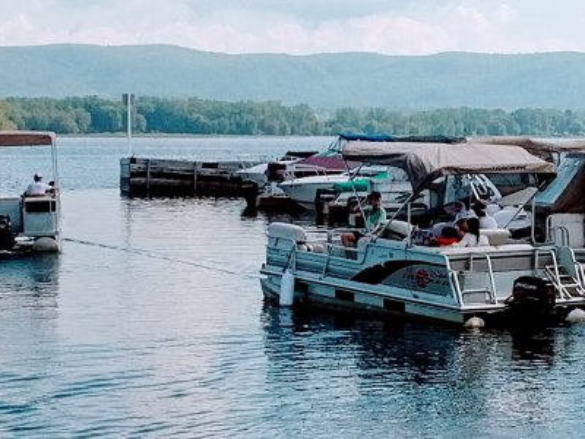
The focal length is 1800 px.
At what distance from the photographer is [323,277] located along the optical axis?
2882 centimetres

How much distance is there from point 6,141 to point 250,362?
1947 cm

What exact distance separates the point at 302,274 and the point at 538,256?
14.5 feet

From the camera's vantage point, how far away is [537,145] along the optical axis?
42933 millimetres

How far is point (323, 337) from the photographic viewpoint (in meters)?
26.2

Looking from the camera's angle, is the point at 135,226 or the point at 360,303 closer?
the point at 360,303

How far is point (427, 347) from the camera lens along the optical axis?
24.8 m

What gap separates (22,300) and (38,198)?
9.55 meters

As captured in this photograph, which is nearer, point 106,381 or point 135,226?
point 106,381

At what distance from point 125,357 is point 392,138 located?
3067cm

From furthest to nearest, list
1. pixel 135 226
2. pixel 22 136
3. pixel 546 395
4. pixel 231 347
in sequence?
pixel 135 226 → pixel 22 136 → pixel 231 347 → pixel 546 395

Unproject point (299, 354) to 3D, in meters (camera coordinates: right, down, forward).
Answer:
(0.09, 1.85, 24.63)

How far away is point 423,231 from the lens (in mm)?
27600

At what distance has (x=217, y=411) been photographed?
20543 mm

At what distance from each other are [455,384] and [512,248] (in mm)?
4941

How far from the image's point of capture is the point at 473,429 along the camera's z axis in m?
19.4

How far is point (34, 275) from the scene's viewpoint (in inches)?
1409

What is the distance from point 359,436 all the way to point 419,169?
9543 mm

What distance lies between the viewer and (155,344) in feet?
84.8

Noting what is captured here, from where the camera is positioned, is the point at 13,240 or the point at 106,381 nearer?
the point at 106,381

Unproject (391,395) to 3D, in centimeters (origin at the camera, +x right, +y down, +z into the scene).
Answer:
(118, 210, 2143)

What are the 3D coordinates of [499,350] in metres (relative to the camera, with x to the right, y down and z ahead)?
(2.83, 1.79, 24.61)

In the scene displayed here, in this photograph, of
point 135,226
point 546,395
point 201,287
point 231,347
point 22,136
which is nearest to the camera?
point 546,395
